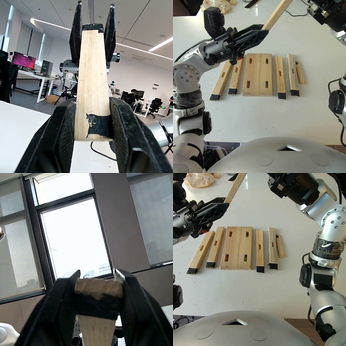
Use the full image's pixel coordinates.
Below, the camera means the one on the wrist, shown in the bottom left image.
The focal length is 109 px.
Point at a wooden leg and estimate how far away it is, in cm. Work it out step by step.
Position in the image: (94, 331)
Edge pixels: (80, 330), (114, 330)
Size in the image = 114 − 80 = 34 px
True size ≈ 2.9 cm
Distance = focal length × true size / size in the image = 109 × 2.9 / 34 = 9.3 cm
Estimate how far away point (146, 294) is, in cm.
6.4
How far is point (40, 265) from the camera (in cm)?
160.8
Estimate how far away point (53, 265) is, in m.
1.634
